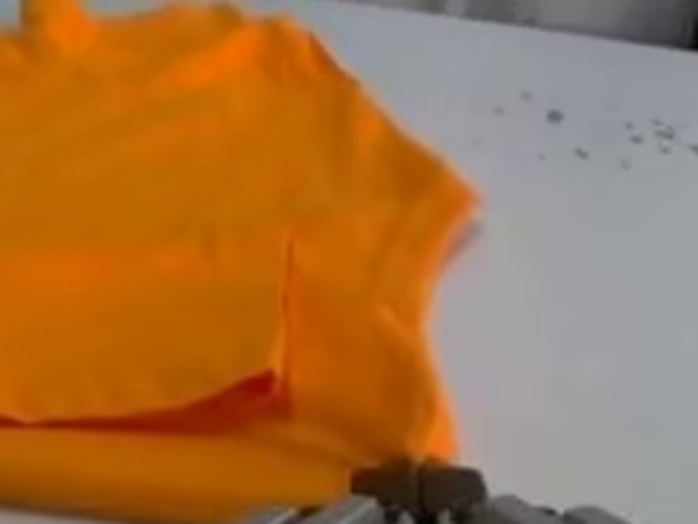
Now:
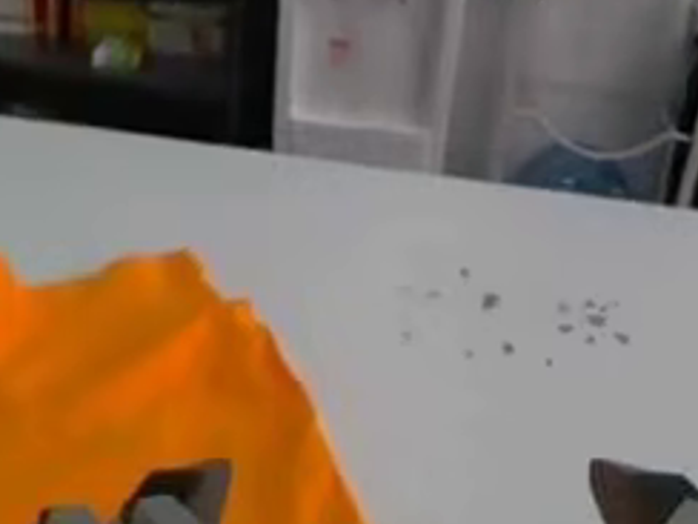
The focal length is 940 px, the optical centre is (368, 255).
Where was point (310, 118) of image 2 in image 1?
hidden
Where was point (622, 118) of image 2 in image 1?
hidden
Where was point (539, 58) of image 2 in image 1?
out of view
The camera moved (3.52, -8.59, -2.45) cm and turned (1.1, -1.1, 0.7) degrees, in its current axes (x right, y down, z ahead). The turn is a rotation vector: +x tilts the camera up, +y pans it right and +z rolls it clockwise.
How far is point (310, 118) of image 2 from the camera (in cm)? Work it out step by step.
Match in image 1: hidden, so can't triangulate
Depth by eye: about 161.8 cm
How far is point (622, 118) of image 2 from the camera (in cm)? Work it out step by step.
Match in image 1: hidden, so can't triangulate
Depth by eye: about 195.3 cm
